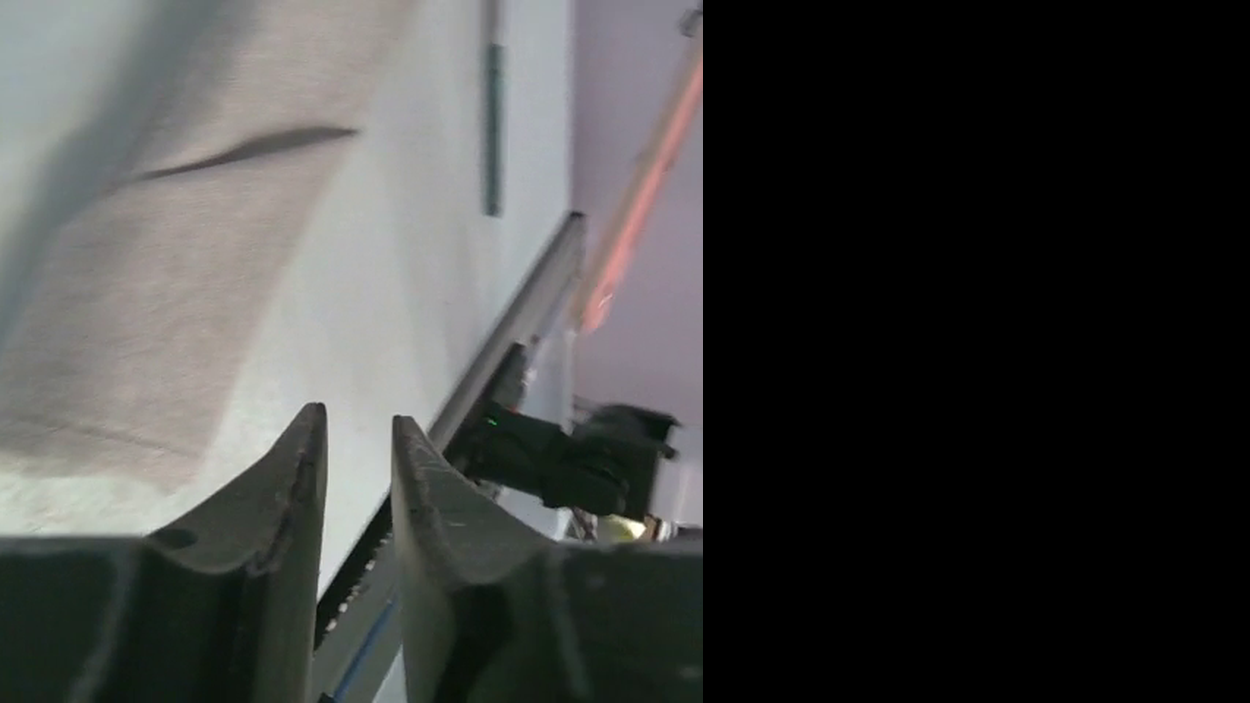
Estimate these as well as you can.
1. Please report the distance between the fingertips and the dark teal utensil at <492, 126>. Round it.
34 centimeters
